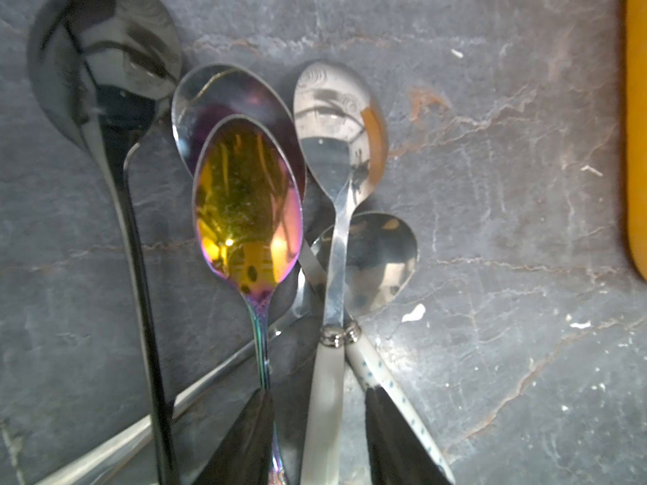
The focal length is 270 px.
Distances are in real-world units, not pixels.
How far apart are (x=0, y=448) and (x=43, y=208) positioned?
0.237 ft

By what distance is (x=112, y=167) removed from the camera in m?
0.08

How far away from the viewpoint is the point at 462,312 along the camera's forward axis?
124 mm

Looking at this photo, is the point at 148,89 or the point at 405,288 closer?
the point at 148,89

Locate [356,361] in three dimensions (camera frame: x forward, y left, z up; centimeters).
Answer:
(10.2, -1.2, -4.2)

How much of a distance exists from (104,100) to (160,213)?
0.109ft

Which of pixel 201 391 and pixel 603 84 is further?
pixel 603 84

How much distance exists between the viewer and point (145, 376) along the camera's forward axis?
87 mm

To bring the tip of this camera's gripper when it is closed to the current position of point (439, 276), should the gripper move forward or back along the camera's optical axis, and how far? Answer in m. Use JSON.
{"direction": "forward", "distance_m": 0.025}

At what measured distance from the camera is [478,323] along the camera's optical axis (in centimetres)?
12.7

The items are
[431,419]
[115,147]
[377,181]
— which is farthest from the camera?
[431,419]

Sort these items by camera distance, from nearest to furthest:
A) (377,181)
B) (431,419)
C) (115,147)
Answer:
(115,147), (377,181), (431,419)

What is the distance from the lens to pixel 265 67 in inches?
3.84

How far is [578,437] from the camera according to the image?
147 millimetres

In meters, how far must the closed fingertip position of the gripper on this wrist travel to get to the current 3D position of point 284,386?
0.02

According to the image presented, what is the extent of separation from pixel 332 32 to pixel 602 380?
0.21m

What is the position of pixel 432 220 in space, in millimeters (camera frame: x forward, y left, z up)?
(118, -47, 9)

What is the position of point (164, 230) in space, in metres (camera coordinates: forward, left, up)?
(0.091, 0.054, 0.004)

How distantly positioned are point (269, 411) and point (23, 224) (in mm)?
94

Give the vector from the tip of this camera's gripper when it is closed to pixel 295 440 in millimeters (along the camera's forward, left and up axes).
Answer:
(12, 9, -22)

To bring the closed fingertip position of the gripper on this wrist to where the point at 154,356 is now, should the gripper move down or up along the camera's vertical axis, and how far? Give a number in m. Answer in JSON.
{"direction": "up", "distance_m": 0.017}

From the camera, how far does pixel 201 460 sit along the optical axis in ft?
0.32

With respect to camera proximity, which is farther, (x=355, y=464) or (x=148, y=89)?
(x=355, y=464)

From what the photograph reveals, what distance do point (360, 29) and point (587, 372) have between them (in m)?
0.19

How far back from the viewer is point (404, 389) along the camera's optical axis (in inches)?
4.66

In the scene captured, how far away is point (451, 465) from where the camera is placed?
0.415 feet

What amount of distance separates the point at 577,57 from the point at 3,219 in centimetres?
23.8
